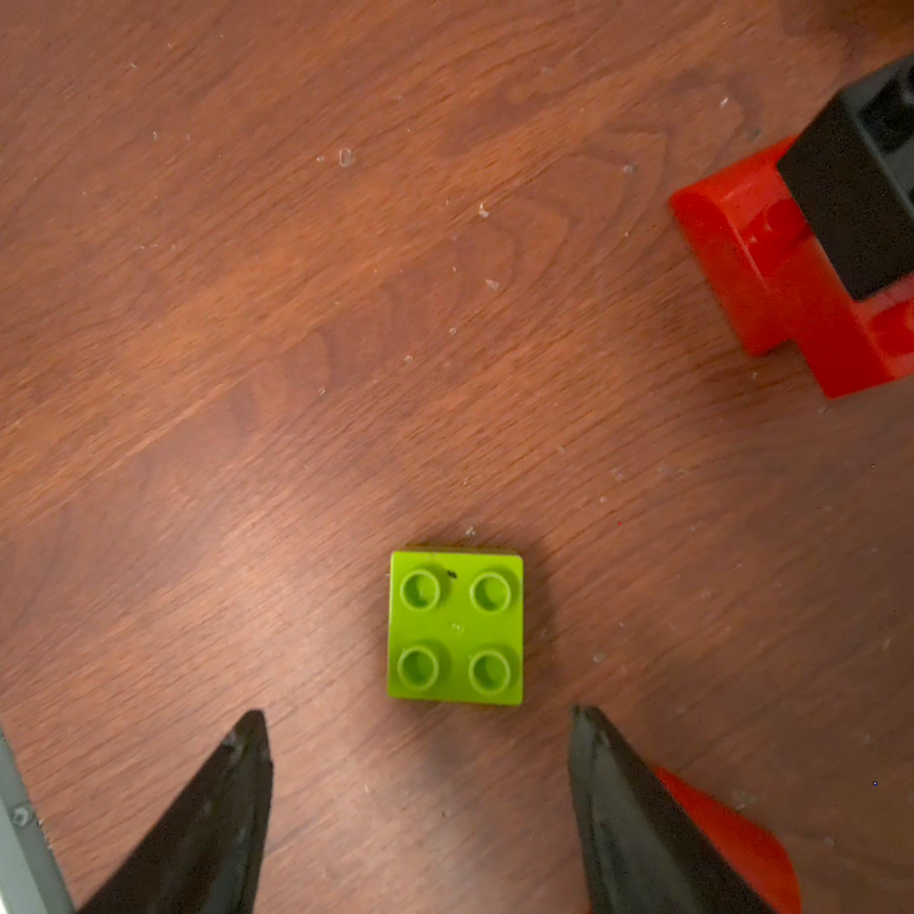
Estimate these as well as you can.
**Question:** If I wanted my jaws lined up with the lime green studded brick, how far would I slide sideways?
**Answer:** From here, 7 mm to the right.

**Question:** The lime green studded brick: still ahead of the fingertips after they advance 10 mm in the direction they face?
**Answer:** Yes.

